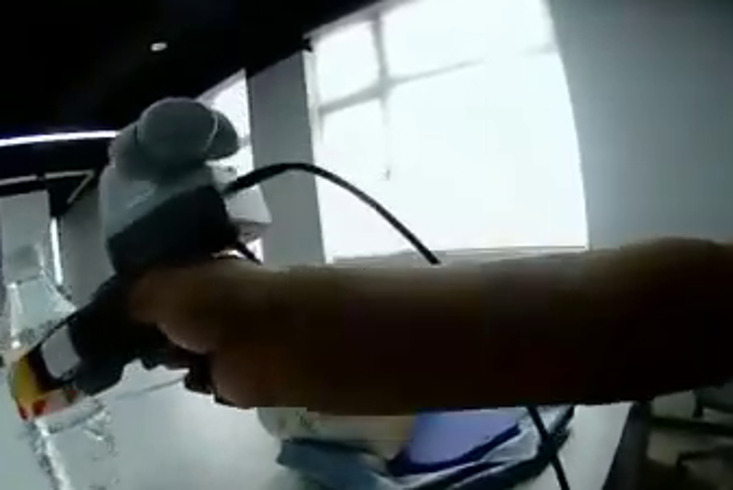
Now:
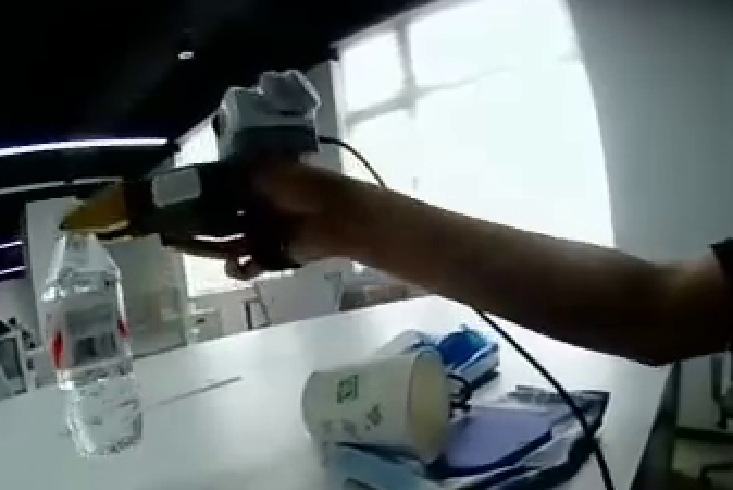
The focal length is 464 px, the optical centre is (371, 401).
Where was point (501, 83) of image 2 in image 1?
[475, 75]
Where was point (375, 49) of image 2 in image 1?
[349, 38]
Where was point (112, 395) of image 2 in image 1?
moved
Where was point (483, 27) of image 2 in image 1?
[459, 18]
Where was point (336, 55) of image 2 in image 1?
[309, 46]
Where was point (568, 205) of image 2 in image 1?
[541, 201]
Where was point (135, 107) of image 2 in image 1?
[108, 100]
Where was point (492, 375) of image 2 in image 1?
hidden
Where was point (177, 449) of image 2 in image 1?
[139, 446]
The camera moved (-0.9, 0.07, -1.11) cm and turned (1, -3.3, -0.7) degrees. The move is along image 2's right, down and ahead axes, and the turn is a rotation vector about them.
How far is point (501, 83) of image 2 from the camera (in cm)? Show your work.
In image 1: (475, 75)
Lens distortion: too large to triangulate
Depth ≈ 215.1 cm
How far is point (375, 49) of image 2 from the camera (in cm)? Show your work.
In image 1: (349, 38)
Lens distortion: too large to triangulate
Depth ≈ 257.0 cm
